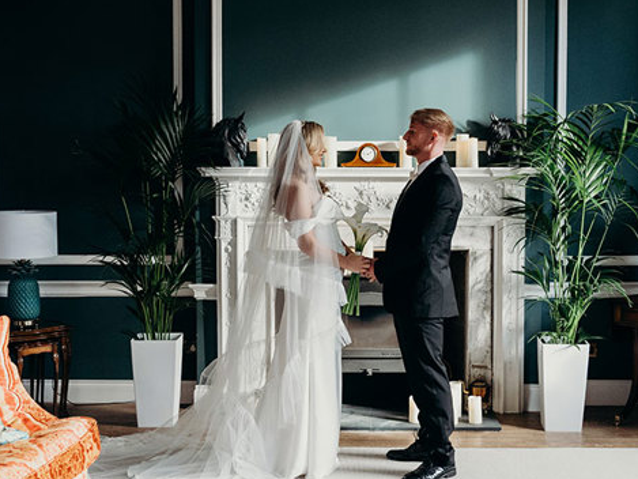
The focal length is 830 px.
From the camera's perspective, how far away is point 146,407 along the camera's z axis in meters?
5.09

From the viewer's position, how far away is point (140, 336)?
203 inches

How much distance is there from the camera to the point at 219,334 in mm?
5363

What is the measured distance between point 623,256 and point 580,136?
0.99m

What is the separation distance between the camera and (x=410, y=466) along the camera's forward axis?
4.24 meters

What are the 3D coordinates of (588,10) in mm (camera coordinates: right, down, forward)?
(1776, -1512, 5353)

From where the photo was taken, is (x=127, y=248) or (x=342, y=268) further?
(x=127, y=248)

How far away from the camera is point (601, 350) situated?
17.9 ft

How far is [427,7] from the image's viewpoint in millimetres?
5321

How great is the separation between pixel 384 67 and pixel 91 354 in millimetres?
2758

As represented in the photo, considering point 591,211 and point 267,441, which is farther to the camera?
point 591,211

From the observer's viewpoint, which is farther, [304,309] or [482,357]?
[482,357]

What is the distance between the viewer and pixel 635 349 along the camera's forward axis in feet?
16.6

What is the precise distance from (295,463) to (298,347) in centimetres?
55

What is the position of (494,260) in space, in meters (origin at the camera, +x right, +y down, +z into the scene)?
(1.14, 0.14, 5.31)

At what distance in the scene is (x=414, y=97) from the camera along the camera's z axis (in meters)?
5.33

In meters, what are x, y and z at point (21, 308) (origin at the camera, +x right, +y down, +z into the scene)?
(-1.78, 0.41, 5.03)

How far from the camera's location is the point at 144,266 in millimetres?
5144

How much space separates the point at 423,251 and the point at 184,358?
2301mm

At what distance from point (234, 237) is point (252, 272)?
4.21 ft

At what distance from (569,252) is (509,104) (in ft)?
3.49
